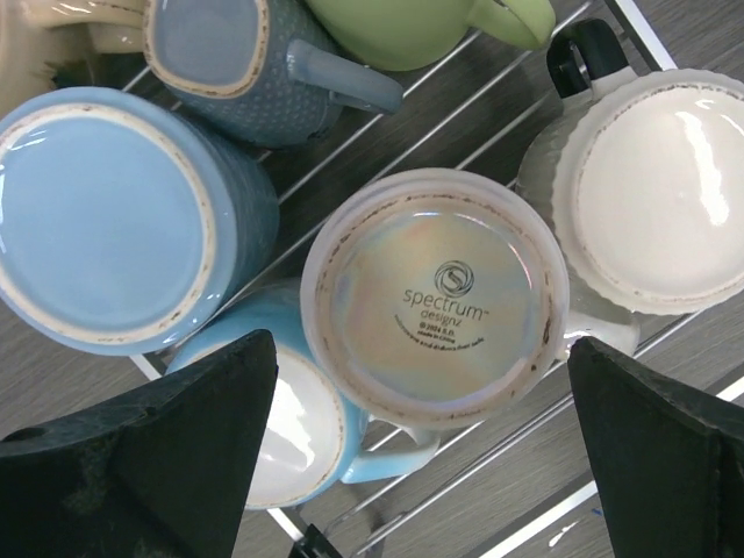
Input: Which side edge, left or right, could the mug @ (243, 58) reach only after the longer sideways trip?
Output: Right
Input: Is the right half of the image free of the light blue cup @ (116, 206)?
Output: Yes
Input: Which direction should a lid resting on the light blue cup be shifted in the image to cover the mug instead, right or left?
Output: Right
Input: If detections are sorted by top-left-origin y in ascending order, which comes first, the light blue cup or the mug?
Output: The mug
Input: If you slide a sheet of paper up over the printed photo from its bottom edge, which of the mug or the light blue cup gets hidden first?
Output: The light blue cup
